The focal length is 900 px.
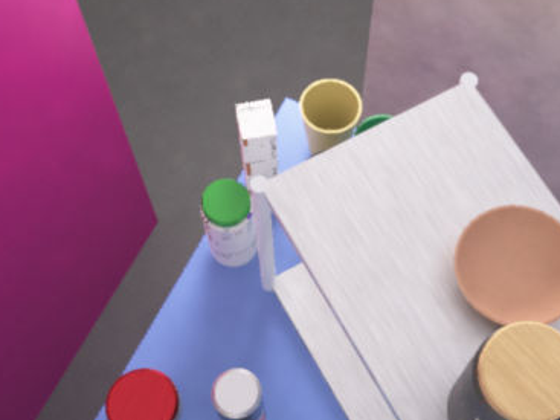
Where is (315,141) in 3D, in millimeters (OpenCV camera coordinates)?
(45, -87, 1150)

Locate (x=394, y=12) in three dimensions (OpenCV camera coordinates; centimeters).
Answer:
(19.6, -33.8, 154.5)

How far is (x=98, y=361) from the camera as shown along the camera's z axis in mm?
1940

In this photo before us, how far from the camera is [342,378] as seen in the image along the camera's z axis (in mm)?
1070

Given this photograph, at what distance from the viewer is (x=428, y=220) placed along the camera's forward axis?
852mm

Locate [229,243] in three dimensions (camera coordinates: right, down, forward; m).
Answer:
(-0.059, 0.040, 1.072)

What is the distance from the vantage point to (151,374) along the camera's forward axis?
1.059 m

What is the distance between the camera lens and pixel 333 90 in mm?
1154

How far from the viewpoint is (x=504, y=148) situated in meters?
0.881

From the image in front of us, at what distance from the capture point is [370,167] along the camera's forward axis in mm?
876

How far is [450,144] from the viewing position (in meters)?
0.885

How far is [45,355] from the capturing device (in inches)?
70.47

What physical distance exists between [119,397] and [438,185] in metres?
0.454
